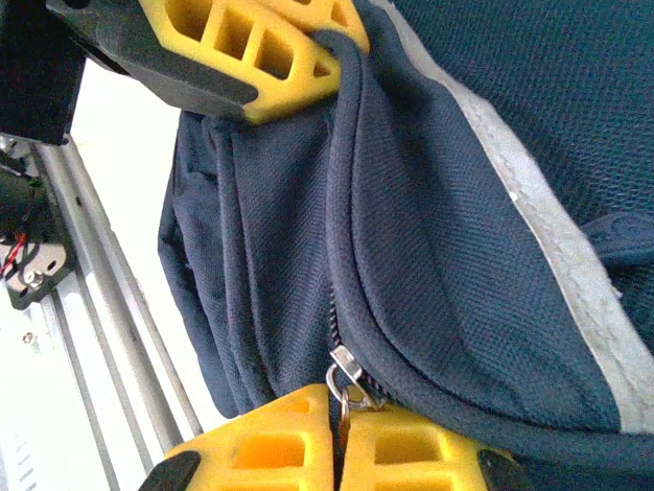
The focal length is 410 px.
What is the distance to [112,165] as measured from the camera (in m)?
0.37

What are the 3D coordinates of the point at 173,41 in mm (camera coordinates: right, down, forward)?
(-36, -48, 96)

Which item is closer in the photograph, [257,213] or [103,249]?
[257,213]

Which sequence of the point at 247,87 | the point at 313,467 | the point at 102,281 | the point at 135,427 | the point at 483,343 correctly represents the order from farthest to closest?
the point at 102,281, the point at 135,427, the point at 247,87, the point at 483,343, the point at 313,467

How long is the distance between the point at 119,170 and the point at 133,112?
0.200 feet

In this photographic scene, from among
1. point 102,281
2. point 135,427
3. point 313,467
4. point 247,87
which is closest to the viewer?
point 313,467

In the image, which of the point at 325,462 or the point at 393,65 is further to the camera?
the point at 393,65

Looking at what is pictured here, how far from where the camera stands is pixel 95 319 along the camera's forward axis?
31.7 centimetres

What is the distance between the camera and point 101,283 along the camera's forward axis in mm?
328

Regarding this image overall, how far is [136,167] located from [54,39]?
261mm

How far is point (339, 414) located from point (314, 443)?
0.036ft

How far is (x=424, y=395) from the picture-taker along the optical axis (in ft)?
0.24

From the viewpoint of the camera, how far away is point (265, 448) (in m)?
0.07

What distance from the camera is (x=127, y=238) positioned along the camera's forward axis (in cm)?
33.0

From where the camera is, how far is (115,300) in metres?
0.32

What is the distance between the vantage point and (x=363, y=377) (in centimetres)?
7.9

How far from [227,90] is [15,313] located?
365 millimetres

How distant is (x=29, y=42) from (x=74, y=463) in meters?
0.29

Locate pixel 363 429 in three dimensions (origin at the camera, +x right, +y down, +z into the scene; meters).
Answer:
(0.006, 0.032, 0.070)

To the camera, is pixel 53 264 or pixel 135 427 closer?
pixel 135 427

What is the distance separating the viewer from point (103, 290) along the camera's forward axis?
32.5 centimetres

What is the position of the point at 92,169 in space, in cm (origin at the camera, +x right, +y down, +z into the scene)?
(-21.7, -7.0, 37.8)

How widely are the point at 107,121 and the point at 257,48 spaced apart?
1.155 feet
